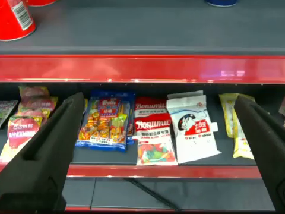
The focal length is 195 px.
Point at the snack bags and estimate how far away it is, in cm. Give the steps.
Location: (152, 128)
Edge pixels: (154, 114), (157, 164)
Size in the image = √((157 − 154)² + (164 − 114)²) = 50 px
Physical size ≈ 16.5 cm
Distance = focal length × physical size ÷ size in the image = 195 × 16.5 ÷ 50 = 64.3 cm
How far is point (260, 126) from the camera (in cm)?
9.8
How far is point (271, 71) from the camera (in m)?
0.274
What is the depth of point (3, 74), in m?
0.289
